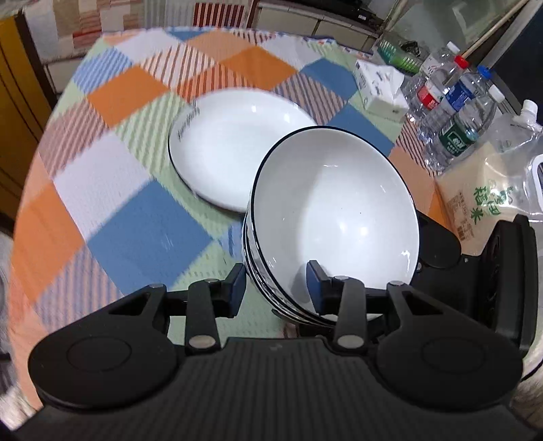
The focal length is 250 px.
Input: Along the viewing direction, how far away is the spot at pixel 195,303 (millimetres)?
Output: 80 millimetres
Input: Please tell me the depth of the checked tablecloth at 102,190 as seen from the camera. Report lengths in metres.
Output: 0.279 metres
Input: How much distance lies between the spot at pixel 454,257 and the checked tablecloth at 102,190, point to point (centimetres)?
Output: 40.2 centimetres
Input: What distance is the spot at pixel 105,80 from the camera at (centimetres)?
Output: 35.5 centimetres
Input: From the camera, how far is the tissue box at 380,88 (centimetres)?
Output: 44.2 centimetres
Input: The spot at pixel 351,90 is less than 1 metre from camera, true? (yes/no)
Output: Yes
